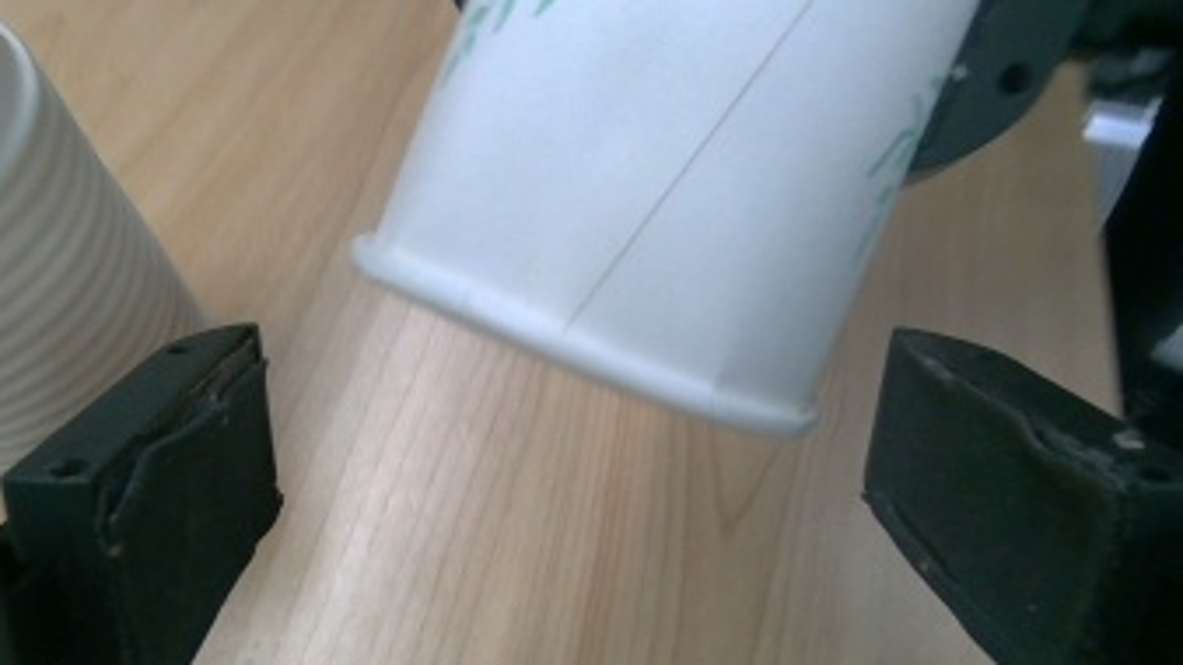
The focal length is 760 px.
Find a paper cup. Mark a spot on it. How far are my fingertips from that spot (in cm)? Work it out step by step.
Where the fingertips would meet: pixel (592, 391), depth ~ 11.2 cm
Paper cup: pixel (670, 124), depth ~ 7.7 cm
Forward = object depth - fingertip depth = 7.7 - 11.2 = -3.5 cm
Right of the fingertips ~ 0.5 cm
Down from the fingertips ~ -2.8 cm
Straight-line distance = sqrt(forward**2 + right**2 + down**2) = sqrt((-3.5)**2 + 0.5**2 + (-2.8)**2) = 4.5 cm
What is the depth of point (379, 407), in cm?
21.2
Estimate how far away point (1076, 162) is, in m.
0.251
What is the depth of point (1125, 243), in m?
0.356
